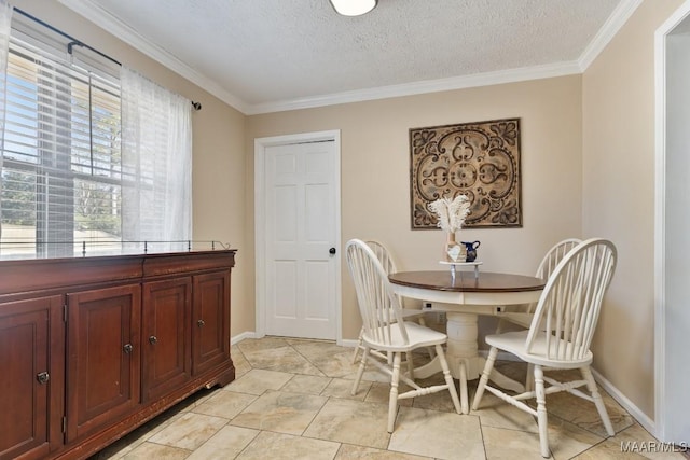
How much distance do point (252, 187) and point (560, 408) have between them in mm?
3102

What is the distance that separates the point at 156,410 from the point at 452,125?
297 centimetres

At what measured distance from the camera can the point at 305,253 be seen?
11.5ft

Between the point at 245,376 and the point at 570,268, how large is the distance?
224 cm

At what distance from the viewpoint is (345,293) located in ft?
10.8

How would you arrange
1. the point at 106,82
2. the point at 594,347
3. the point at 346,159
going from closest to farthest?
the point at 106,82
the point at 594,347
the point at 346,159

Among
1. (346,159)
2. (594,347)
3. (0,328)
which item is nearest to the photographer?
(0,328)

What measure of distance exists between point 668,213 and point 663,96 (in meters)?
0.58

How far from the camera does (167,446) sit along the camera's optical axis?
1692mm

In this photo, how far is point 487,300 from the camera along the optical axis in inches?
73.9

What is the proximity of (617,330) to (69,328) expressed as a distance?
3.01 m

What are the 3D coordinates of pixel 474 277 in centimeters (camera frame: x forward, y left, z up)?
(242, -91, -33)

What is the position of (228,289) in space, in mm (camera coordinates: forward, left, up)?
(2459, 837, -424)

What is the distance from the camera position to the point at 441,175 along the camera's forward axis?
303cm

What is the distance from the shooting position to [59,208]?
1878mm

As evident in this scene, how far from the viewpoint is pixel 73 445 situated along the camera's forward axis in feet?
4.80

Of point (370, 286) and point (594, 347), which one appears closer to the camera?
point (370, 286)

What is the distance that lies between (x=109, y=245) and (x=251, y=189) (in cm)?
162

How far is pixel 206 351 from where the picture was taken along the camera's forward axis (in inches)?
88.4

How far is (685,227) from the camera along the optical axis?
167 centimetres

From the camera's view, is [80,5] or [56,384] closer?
[56,384]

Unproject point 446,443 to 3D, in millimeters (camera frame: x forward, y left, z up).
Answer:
(1716, -509, -1066)

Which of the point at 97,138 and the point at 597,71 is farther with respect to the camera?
the point at 597,71
